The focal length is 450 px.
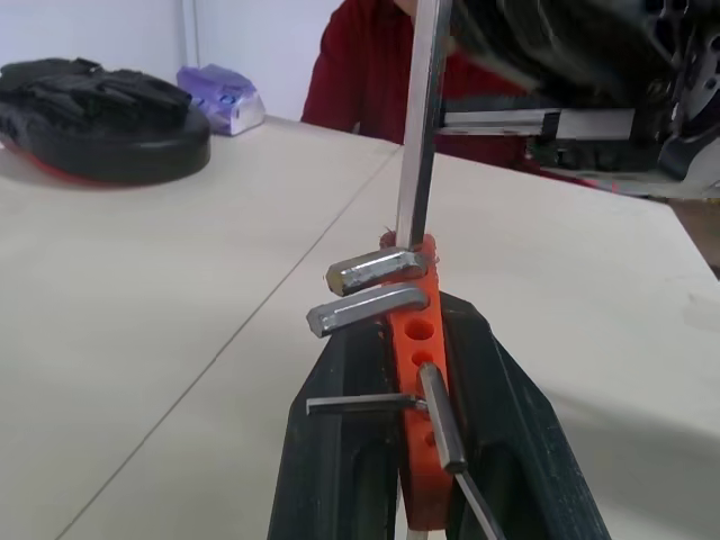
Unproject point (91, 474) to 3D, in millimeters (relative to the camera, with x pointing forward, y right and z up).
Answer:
(209, -128, -96)

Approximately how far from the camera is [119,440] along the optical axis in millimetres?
224

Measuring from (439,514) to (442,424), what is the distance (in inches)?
0.58

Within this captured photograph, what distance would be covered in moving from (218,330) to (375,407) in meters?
0.255

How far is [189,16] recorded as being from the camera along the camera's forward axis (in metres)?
0.904

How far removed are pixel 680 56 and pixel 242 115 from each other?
1.969ft

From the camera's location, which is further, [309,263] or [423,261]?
[309,263]

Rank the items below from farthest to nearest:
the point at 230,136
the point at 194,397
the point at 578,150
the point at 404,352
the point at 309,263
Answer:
the point at 230,136 > the point at 309,263 > the point at 194,397 > the point at 578,150 > the point at 404,352

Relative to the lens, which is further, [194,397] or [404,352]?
[194,397]

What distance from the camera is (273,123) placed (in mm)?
713

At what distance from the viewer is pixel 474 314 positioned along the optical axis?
7.7cm

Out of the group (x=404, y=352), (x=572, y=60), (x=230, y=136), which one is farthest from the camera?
(x=230, y=136)

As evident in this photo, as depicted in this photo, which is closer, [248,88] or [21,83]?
[21,83]

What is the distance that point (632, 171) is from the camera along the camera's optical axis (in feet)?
0.356

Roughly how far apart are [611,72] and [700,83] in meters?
0.024

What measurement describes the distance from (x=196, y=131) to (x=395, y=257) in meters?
0.488

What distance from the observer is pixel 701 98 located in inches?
4.07

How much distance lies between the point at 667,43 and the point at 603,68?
0.048ft

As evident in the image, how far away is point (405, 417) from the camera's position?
0.063m

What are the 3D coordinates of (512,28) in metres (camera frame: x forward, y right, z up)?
(0.081, 0.028, 0.045)

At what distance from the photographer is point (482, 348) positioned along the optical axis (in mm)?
69

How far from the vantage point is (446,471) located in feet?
0.189

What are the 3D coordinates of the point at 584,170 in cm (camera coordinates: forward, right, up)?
(11.7, 5.9, 2.7)
